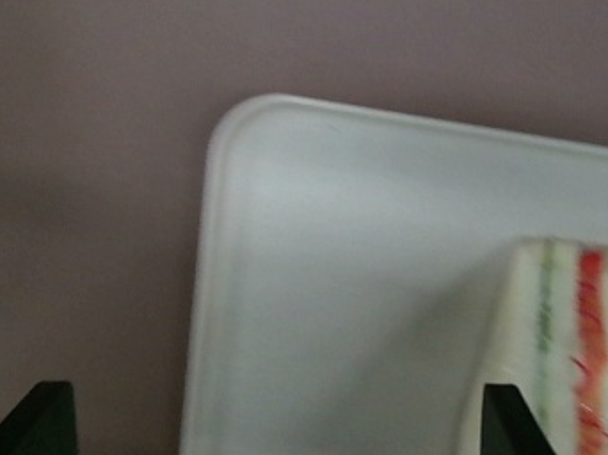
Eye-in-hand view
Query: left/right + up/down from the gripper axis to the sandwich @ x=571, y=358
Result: Right by 110 millimetres; down by 44 millimetres.
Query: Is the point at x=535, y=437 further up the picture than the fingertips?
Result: No.
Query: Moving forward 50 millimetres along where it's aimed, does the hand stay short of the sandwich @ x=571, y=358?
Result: Yes.
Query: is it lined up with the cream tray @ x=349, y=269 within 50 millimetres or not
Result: Yes.
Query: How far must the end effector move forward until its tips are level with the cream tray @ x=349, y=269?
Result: 167 millimetres.
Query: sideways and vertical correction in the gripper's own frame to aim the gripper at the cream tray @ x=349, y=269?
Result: Right by 20 millimetres; down by 23 millimetres.
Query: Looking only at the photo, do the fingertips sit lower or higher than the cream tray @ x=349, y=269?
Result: Lower.
